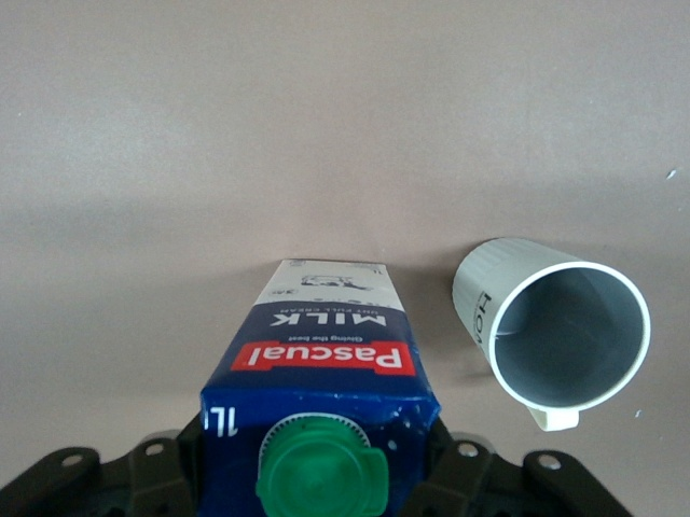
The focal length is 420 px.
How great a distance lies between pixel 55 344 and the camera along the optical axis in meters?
0.321

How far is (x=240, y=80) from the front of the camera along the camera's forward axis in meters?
0.277

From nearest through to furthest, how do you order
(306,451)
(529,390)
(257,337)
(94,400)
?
(306,451) < (257,337) < (529,390) < (94,400)

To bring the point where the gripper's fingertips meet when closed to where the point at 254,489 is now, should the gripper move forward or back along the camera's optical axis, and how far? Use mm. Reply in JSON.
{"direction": "back", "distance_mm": 43}

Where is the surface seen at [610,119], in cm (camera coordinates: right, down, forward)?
(17.7, -9.7, 27.9)

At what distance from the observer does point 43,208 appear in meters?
0.298

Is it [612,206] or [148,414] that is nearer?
[612,206]

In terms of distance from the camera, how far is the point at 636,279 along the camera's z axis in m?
0.303

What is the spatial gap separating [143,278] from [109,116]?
11.5 cm

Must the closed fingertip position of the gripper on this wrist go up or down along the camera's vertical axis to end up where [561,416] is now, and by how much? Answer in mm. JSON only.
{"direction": "down", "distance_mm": 24}

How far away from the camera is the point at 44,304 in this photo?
0.314m

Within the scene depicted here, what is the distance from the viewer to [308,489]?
113mm

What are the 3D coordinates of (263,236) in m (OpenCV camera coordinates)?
(-0.061, -0.019, 0.300)

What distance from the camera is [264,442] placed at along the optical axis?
119 mm

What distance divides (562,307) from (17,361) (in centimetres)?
40.8

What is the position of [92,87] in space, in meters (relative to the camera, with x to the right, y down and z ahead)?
(-0.173, -0.119, 0.280)

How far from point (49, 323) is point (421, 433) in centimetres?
31.7

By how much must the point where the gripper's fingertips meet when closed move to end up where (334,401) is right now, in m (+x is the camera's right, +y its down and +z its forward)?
(0.006, -0.023, -0.045)

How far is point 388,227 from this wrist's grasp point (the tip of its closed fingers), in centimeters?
16.4

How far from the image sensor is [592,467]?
1.107 feet

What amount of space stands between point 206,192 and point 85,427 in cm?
22.0

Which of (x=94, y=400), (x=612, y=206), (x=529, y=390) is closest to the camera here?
(x=529, y=390)

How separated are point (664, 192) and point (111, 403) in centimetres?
44.3

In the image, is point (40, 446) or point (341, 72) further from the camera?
point (40, 446)

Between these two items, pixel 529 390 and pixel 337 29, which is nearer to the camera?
pixel 529 390

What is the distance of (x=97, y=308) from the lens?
1.030 ft

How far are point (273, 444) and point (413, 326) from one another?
0.210m
